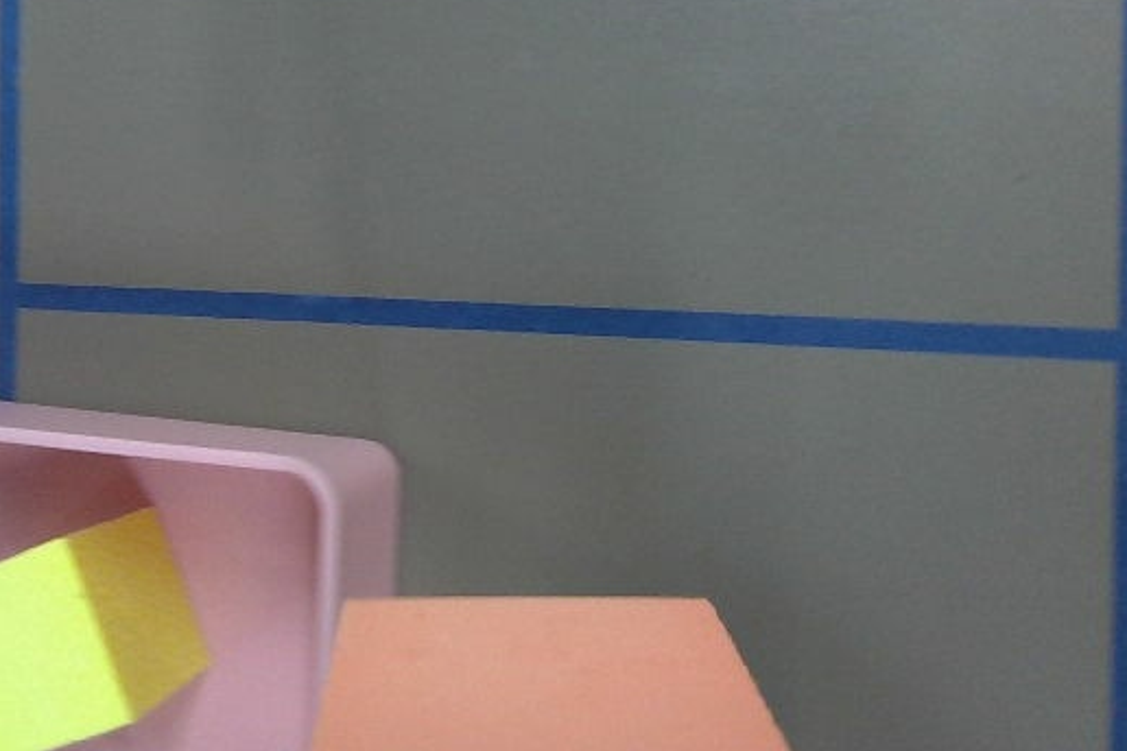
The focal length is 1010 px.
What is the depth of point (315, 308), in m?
0.362
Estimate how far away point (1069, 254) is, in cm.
31.3
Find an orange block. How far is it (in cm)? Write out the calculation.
Pixel: (468, 708)
Endpoints: (322, 710), (767, 710)
Apparent size = 767 − 322 = 445 px
Actual size ≈ 6.8 cm
Depth = focal length × actual size ÷ apparent size = 1010 × 6.8 ÷ 445 = 15.4 cm
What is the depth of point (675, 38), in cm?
33.8
